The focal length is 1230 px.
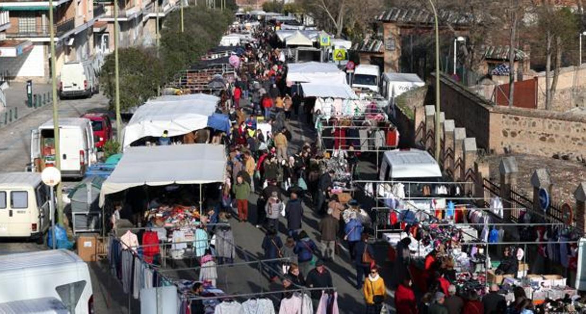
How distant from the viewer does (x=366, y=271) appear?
22312mm

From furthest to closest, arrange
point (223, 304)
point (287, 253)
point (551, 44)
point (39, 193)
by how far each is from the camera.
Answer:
1. point (551, 44)
2. point (39, 193)
3. point (287, 253)
4. point (223, 304)

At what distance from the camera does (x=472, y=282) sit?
20.8 metres

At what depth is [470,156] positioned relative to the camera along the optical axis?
105ft

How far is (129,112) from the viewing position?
4453 cm

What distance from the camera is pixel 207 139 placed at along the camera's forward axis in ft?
117

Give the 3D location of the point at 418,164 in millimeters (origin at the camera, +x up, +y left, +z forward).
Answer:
(-171, -3017, 29594)

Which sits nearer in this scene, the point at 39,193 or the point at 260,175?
the point at 39,193

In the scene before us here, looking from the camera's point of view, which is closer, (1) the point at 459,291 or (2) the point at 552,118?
(1) the point at 459,291

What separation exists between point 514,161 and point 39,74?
4311cm

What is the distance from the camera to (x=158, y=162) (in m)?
26.6

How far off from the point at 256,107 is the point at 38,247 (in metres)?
21.6

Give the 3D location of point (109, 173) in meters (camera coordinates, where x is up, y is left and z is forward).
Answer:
(-0.39, 4.37, 29.17)

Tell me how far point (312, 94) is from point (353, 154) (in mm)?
7332

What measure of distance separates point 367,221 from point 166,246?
4649 mm

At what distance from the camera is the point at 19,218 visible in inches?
1014

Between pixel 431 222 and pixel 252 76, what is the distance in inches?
1413

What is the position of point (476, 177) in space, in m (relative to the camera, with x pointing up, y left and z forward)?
(-0.51, -4.51, 30.25)

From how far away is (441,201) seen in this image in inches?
1090

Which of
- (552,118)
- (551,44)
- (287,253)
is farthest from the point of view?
(551,44)

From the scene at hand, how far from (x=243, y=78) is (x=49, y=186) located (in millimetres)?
30783

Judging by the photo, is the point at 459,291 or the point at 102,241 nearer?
the point at 459,291

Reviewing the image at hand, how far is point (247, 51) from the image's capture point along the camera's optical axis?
7469 cm
